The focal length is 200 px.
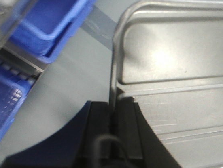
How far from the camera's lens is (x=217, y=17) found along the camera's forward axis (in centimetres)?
14.4

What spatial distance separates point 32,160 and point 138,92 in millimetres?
109

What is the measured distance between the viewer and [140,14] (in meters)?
0.127

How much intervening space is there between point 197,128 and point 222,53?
0.072 m

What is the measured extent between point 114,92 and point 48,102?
857 millimetres

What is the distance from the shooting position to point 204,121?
0.188 metres

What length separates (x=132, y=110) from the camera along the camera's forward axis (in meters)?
0.106

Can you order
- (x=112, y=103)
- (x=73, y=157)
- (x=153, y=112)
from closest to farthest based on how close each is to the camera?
(x=73, y=157)
(x=112, y=103)
(x=153, y=112)

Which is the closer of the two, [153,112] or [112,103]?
[112,103]

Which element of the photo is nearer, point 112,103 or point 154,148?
point 154,148

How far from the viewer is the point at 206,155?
0.203m

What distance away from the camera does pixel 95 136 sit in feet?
0.290

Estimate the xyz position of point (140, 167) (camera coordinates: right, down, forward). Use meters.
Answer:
(0.010, 0.029, 0.072)

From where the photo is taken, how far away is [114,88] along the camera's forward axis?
0.428 ft

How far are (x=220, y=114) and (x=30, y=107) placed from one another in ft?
2.829

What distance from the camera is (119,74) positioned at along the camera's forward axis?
13.9 centimetres

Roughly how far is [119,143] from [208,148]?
0.505 ft

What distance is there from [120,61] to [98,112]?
0.045 meters

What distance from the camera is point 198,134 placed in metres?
0.192

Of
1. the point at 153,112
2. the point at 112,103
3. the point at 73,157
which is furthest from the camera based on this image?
the point at 153,112

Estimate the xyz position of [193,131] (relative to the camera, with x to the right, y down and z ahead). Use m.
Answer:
(0.076, 0.043, 0.190)

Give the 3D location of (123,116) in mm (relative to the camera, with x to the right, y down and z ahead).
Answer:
(6, 16, 100)
